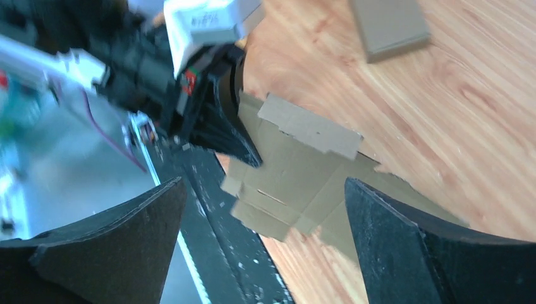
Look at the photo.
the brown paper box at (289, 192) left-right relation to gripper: right
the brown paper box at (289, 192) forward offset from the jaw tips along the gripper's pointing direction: 7.5 cm
